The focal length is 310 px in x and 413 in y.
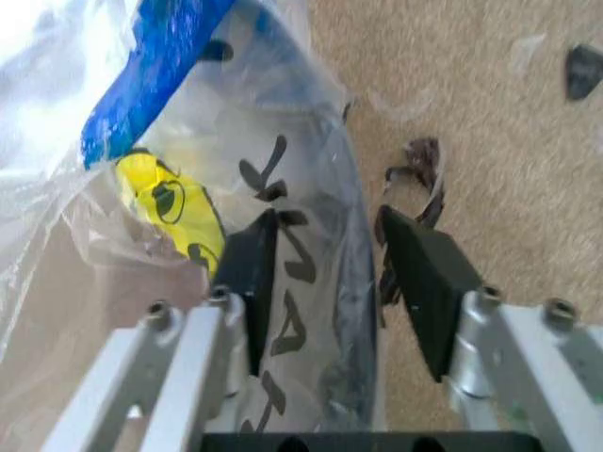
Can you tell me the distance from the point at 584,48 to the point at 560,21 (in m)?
0.032

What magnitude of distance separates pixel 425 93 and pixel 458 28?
2.62 inches

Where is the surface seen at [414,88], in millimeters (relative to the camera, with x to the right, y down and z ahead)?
(135, -122, 354)

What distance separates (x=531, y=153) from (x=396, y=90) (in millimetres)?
148

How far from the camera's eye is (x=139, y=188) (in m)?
0.151

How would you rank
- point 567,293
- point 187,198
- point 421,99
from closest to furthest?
point 187,198 < point 567,293 < point 421,99

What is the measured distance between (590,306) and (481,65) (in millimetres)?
208

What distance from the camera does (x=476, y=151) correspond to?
326 mm

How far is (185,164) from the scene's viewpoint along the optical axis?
149mm

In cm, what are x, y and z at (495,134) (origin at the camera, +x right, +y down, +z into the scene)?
(20.9, -7.6, 32.3)

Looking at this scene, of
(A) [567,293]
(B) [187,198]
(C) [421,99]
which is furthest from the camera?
(C) [421,99]

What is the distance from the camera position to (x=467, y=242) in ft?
1.042

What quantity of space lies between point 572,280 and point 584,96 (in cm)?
13.9

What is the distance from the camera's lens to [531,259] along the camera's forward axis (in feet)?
0.980

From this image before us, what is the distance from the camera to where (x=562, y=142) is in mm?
303

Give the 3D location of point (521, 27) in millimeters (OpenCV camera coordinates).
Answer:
(241, -163, 327)

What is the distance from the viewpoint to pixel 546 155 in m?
0.306

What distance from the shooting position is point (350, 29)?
385 millimetres

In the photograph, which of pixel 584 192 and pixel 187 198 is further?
pixel 584 192

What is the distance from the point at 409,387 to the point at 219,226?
0.258m

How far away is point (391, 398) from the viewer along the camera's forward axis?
1.048ft

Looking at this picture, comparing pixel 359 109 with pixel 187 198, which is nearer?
pixel 187 198
